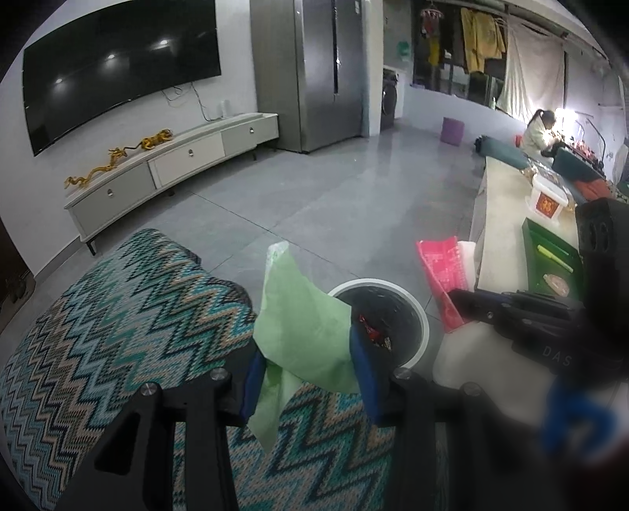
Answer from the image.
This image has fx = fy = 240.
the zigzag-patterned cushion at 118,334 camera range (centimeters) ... 23
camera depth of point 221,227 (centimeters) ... 121
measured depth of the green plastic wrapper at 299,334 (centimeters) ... 9
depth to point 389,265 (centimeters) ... 98
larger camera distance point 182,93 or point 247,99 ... point 247,99
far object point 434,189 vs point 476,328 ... point 434,189
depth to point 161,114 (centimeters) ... 128
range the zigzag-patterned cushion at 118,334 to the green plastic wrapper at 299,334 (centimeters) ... 29
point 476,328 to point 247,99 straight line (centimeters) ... 235
